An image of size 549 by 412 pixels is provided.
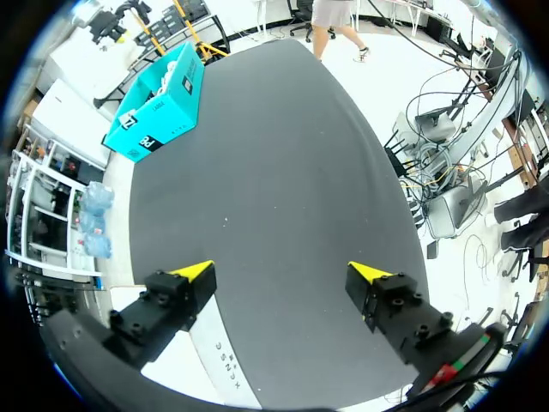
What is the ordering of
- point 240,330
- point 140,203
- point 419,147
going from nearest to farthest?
point 240,330 → point 140,203 → point 419,147

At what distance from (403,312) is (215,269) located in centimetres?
34.0

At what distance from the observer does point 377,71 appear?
127.6 centimetres

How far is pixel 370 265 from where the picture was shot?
0.272 m

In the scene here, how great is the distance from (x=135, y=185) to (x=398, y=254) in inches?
28.37

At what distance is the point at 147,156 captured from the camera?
467mm

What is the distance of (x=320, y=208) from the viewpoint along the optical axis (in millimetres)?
318

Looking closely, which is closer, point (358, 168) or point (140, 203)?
point (358, 168)

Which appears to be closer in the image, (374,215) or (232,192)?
(374,215)

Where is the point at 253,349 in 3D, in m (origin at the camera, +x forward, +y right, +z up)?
(0.266, -0.049, -0.291)

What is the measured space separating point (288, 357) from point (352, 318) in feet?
0.472

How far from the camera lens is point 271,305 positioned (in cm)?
28.7

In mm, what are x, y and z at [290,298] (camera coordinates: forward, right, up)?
(285, 21, -169)

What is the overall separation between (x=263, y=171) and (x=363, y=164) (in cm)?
20.0

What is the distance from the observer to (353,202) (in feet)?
1.010

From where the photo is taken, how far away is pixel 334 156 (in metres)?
0.339

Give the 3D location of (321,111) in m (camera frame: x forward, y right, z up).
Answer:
(0.375, 0.100, 0.211)

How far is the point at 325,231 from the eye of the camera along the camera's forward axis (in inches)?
12.01

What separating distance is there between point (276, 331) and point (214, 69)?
83.8 centimetres

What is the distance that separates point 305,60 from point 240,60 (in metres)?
0.252

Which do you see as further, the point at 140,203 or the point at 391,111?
the point at 391,111

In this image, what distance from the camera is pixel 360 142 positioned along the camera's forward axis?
336mm

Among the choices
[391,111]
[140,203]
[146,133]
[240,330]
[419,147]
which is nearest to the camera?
[240,330]
